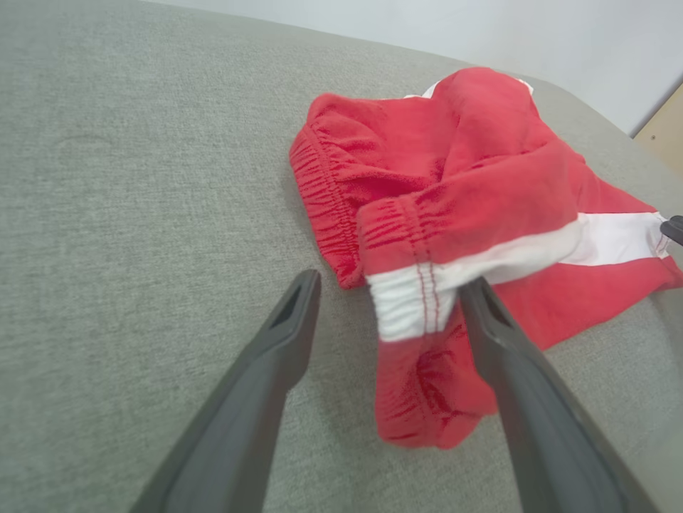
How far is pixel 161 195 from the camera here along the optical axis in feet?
0.52

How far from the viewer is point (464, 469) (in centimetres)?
12.6

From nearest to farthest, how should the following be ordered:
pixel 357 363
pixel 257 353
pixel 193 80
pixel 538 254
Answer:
pixel 257 353, pixel 538 254, pixel 357 363, pixel 193 80

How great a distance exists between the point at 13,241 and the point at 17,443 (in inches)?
2.79

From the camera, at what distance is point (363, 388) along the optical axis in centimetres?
13.3

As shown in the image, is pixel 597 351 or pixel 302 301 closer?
pixel 302 301

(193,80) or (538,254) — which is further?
(193,80)

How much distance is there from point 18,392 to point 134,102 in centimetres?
15.2

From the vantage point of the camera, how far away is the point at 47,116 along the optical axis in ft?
0.56

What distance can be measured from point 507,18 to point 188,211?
796 mm

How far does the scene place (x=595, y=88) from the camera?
894 mm

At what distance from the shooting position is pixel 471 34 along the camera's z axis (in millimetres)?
666

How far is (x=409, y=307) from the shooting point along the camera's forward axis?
0.10 m

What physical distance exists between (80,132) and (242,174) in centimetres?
7.4

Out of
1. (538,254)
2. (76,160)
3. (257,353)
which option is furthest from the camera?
(76,160)

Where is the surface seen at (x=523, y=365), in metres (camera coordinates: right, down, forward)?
(0.039, 0.023, 0.069)

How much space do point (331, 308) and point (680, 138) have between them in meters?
1.47

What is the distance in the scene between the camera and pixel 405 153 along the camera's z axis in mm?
195

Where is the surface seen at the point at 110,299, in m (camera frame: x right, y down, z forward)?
(-0.080, 0.015, 0.126)

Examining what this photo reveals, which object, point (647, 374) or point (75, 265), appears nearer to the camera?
point (75, 265)

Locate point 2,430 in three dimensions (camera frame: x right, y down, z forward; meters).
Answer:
(-0.094, 0.048, 0.098)

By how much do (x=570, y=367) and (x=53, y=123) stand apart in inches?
11.24

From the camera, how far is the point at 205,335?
0.419 ft
